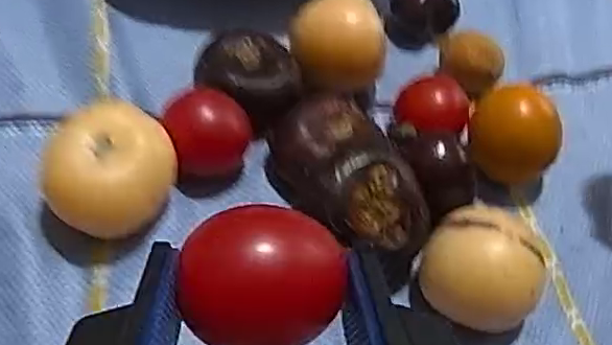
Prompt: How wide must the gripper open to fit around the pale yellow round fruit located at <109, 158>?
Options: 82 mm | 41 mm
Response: 41 mm

